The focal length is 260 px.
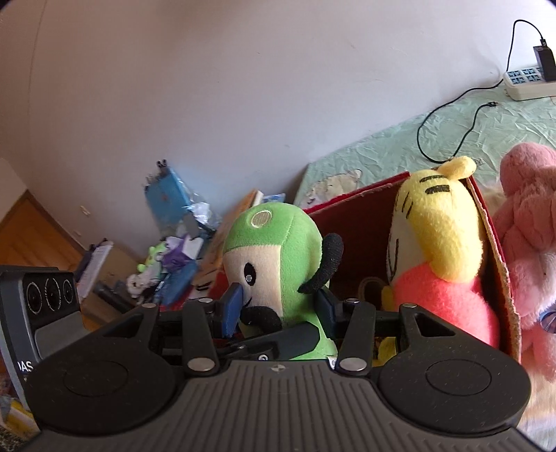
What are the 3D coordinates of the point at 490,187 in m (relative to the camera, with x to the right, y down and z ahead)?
(0.290, -0.052, 0.266)

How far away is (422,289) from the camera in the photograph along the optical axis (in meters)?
0.13

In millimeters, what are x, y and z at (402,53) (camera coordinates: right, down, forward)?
(264, -371, 419)

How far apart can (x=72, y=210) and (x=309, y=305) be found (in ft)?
6.61

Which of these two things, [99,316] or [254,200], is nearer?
[254,200]

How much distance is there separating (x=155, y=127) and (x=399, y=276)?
2.772 feet

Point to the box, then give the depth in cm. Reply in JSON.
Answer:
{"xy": [500, 257], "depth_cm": 10.7}

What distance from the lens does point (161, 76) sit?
1.971ft

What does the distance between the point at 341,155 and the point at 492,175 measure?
385mm

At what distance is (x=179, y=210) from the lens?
0.87 metres

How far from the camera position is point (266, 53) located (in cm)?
50.7

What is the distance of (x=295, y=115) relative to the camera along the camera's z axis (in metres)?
0.61

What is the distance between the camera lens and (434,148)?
399 mm

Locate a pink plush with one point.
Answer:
(528, 236)

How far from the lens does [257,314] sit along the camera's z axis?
0.12m

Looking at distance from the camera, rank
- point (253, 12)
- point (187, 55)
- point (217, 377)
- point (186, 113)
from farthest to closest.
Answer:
point (186, 113)
point (187, 55)
point (253, 12)
point (217, 377)

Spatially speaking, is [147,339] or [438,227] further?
[438,227]

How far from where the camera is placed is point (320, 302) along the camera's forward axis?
4.63 inches
